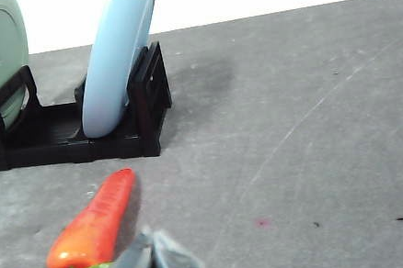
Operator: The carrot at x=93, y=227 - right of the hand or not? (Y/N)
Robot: N.
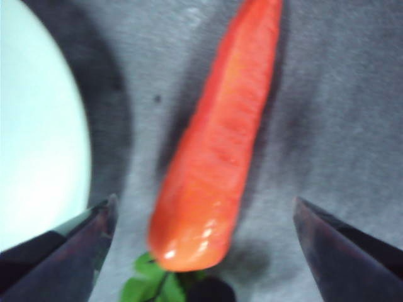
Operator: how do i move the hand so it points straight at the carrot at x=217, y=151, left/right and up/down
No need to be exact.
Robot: 0 in right and 1 in up.
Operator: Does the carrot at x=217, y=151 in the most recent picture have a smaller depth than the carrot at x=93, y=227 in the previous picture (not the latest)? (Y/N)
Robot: Y.
